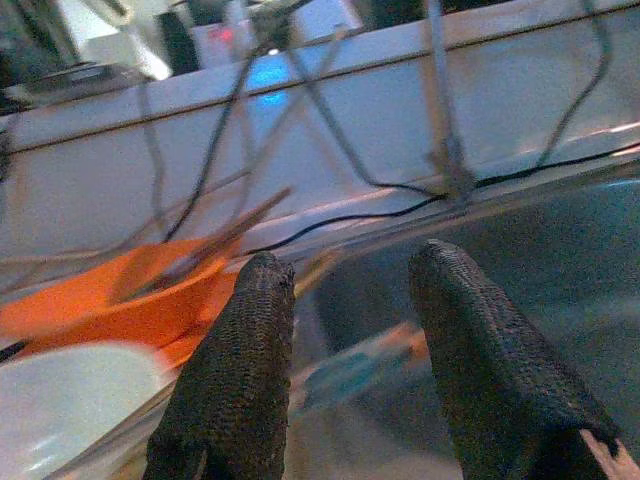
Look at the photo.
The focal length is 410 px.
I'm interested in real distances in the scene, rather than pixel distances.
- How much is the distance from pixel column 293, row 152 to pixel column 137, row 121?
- It comes to 18.9 cm.
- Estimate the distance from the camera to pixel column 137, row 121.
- The camera is 47.3 cm from pixel column 137, row 121.
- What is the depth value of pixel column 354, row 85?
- Somewhere near 51.1 cm.
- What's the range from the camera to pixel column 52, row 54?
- The depth is 48.7 cm.
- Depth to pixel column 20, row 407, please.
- The camera is 18.2 cm from pixel column 20, row 407.
